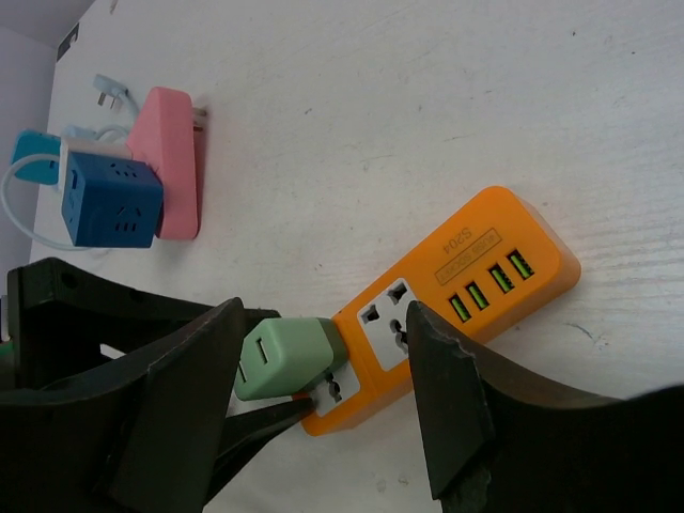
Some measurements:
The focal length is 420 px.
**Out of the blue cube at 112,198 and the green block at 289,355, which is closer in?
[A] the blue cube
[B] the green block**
[B] the green block

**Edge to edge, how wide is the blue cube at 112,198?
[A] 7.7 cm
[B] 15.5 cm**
[A] 7.7 cm

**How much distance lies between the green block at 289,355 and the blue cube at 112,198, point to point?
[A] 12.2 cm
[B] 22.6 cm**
[B] 22.6 cm

